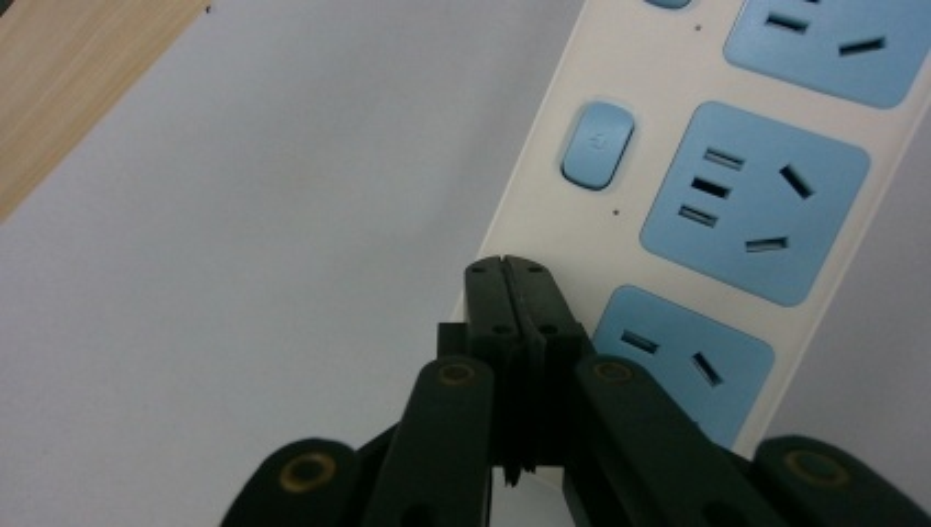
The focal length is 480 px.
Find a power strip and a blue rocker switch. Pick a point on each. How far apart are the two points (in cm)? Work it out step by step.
Power strip: at (758, 174), depth ~ 9.6 cm
Blue rocker switch: at (598, 143), depth ~ 10.2 cm
Difference in the image plane ~ 3.2 cm
Depth difference = 10.2 - 9.6 = 0.6 cm
Distance = sqrt(difference in the image plane**2 + depth difference**2) = sqrt(3.2**2 + 0.6**2) = 3.3 cm
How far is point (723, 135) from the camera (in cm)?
9.8
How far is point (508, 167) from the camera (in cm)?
13.9
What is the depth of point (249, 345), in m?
0.159
